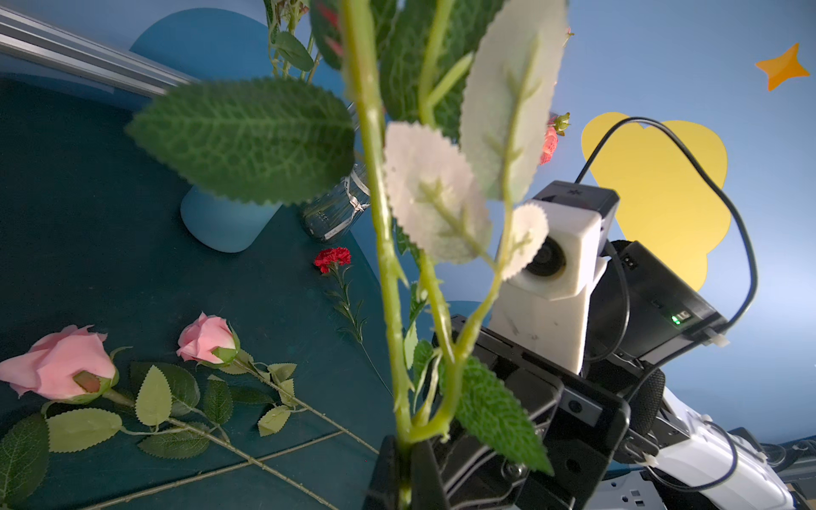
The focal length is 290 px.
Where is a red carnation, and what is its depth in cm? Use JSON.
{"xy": [338, 256], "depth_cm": 54.1}
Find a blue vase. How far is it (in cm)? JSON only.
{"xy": [225, 224], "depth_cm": 36.8}
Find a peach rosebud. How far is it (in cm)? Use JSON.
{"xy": [208, 342], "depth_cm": 30.1}
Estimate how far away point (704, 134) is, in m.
0.481
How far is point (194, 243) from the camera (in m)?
0.375
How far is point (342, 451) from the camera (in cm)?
42.1
